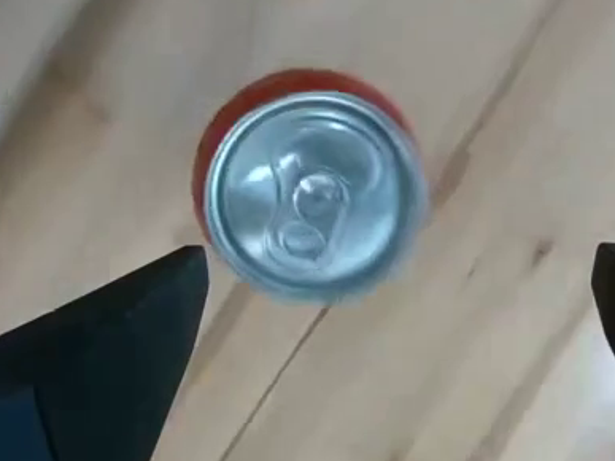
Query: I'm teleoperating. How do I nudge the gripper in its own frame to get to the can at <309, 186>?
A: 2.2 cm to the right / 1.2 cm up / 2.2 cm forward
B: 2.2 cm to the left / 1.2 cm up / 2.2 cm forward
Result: B
